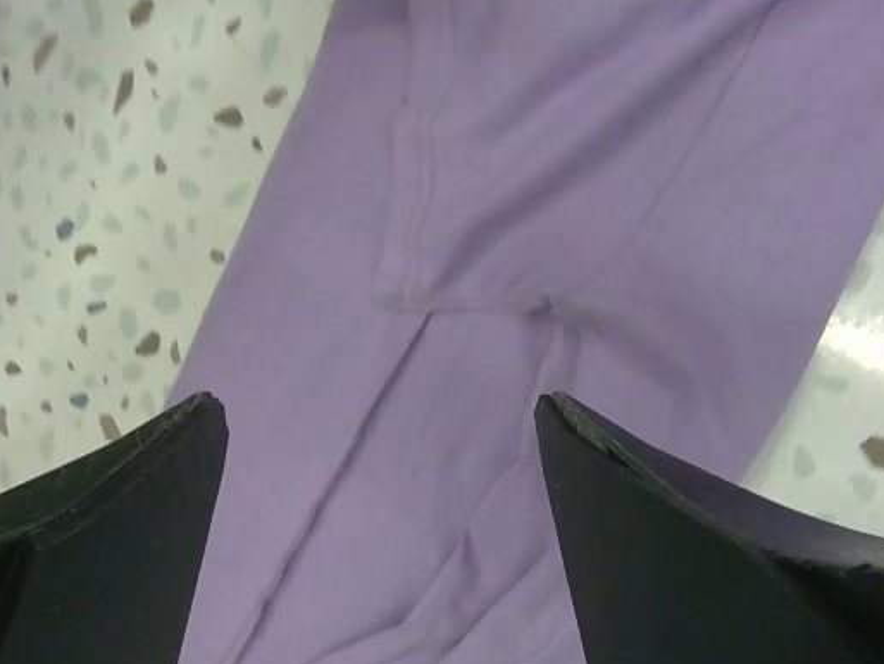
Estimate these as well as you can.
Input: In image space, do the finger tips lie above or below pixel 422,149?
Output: Below.
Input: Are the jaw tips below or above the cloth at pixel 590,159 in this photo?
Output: Below.
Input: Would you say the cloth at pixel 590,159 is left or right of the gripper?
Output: Right.
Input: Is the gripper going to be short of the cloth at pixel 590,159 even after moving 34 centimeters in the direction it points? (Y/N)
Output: N.
